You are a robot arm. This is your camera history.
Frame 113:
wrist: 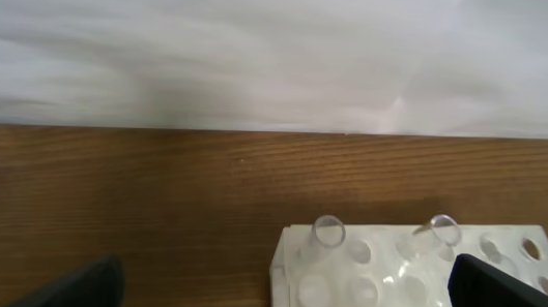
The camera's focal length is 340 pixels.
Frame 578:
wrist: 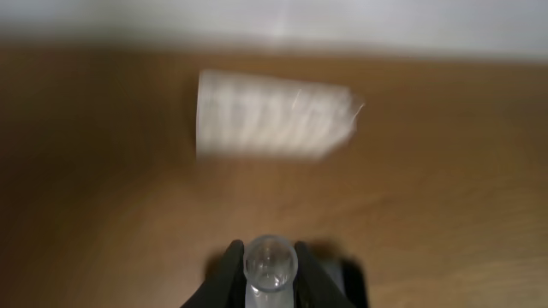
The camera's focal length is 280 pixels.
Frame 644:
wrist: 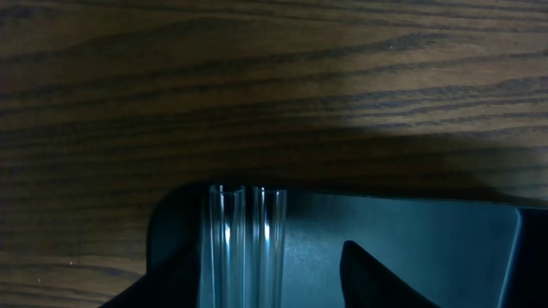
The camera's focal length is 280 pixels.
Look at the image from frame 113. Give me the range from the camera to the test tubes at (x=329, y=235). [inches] approximately 8.1 inches
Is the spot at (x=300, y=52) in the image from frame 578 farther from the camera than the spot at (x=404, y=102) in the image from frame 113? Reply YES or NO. YES
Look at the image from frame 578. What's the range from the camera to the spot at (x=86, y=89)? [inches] approximately 13.6 inches
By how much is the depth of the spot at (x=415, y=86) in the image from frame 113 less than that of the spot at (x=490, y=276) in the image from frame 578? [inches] 4.3 inches
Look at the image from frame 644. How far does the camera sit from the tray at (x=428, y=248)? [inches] approximately 5.8 inches
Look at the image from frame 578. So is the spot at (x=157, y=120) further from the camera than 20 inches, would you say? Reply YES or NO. NO
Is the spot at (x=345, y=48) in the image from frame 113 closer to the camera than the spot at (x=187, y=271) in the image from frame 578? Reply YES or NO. YES
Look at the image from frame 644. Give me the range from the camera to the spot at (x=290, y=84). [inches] approximately 5.3 inches
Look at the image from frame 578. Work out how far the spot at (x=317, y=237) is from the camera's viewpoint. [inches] approximately 14.4 inches
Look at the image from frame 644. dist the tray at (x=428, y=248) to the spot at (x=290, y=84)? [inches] approximately 4.5 inches
